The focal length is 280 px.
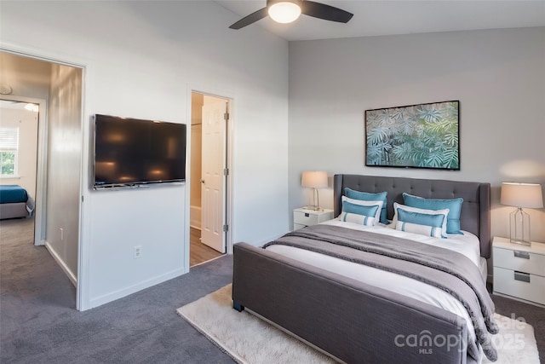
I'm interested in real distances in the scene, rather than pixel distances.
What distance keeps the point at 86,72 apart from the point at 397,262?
9.83 ft

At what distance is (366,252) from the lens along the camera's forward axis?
2209 millimetres

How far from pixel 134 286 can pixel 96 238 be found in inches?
25.7

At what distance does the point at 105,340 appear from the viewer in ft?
6.76

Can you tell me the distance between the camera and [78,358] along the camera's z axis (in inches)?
73.7

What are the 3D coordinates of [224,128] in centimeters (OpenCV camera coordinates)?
(-67, -75, 386)

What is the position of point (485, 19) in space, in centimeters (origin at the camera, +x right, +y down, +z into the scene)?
(216, -164, 279)

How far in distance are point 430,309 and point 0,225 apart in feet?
24.4

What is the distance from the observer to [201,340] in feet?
6.80

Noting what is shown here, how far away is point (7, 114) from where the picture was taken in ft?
22.7

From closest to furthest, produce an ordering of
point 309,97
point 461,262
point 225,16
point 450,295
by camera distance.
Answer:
point 450,295 < point 461,262 < point 225,16 < point 309,97

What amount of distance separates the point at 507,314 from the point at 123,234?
358 centimetres

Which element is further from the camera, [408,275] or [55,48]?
[55,48]

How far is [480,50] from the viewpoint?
3033 mm

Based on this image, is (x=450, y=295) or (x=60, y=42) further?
(x=60, y=42)

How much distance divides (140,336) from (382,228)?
8.12ft

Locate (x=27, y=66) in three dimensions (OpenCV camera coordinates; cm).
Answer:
(-328, -154, 369)

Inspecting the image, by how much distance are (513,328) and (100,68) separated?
4.11 metres

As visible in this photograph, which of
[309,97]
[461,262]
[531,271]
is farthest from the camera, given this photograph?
[309,97]

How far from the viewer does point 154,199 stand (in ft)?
9.65

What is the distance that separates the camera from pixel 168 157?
9.72 feet

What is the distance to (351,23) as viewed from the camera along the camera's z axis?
344cm

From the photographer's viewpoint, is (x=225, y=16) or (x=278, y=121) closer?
(x=225, y=16)
